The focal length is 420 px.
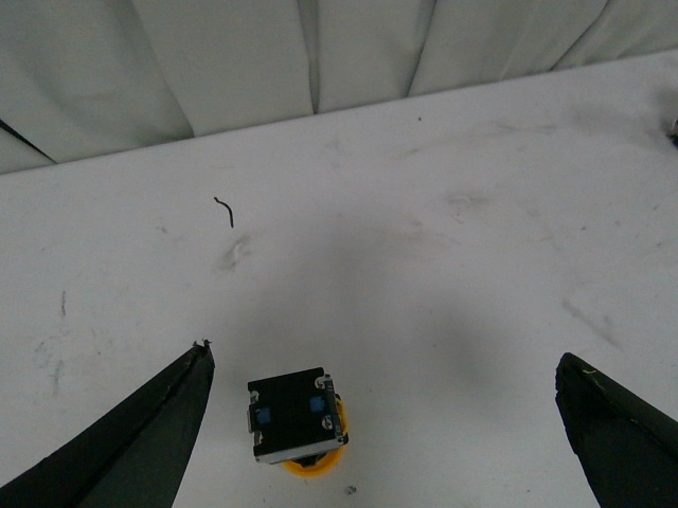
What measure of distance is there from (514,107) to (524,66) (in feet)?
0.130

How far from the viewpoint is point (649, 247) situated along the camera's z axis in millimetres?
290

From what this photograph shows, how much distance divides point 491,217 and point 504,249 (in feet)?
0.092

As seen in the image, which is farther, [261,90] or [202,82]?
[261,90]

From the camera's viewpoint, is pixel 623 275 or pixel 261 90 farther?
pixel 261 90

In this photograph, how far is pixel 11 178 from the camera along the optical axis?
1.141ft

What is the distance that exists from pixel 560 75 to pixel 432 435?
0.348 m

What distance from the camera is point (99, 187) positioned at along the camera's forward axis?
0.339 meters

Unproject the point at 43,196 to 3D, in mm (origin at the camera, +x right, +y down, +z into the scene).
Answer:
(-238, -51, 336)

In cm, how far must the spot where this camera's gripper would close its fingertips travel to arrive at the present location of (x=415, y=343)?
16.6

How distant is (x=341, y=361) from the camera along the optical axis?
0.256 m

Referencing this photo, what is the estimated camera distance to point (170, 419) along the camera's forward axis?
0.079m

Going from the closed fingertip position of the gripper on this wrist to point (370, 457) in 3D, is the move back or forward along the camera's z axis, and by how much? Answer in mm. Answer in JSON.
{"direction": "forward", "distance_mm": 125}

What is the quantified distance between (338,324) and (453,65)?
24.1 centimetres

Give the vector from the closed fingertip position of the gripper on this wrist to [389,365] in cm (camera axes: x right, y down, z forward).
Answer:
(2.1, 4.2, 15.2)

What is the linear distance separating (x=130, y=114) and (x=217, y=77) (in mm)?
78

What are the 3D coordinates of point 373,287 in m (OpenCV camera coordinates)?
(0.022, 0.018, 0.282)

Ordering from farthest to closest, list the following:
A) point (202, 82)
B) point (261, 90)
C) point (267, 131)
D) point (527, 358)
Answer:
point (267, 131) → point (261, 90) → point (202, 82) → point (527, 358)

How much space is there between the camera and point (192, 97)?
1.043 ft

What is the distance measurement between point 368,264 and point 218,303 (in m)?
0.104

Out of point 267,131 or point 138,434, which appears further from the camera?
point 267,131

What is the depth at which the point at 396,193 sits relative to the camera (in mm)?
324

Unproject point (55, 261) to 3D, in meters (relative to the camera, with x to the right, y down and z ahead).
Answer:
(-0.206, 0.001, 0.303)

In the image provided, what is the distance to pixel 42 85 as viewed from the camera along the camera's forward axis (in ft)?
0.927

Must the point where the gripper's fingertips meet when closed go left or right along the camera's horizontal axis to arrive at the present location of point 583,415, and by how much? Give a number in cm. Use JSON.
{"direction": "right", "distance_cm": 4.2}

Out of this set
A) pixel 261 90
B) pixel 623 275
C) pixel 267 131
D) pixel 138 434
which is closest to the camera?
pixel 138 434

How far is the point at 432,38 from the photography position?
12.61 inches
